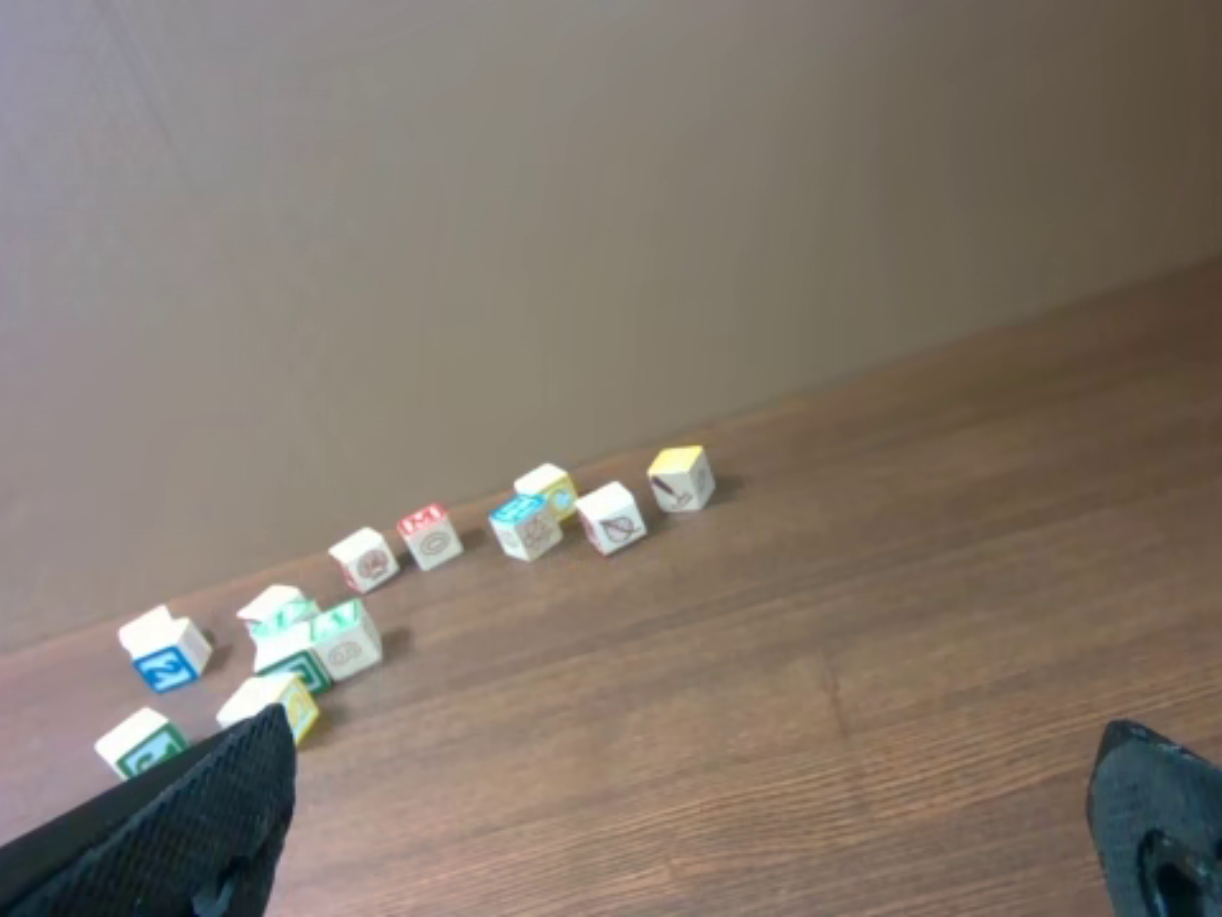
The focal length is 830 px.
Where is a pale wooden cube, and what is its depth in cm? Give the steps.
Pixel: (612, 523)
Opposite edges: (596, 490), (625, 547)
Size in pixels = sqrt((625 - 596)**2 + (547 - 490)**2) = 64 px
Real size ~ 3.9 cm
Distance from the camera = focal length * real size / size in pixels = 830 * 3.9 / 64 = 50.6 cm
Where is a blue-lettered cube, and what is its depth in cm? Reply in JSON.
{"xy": [166, 645], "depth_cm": 51.8}
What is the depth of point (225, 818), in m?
0.081
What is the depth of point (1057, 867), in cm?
25.9
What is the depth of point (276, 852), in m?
0.093
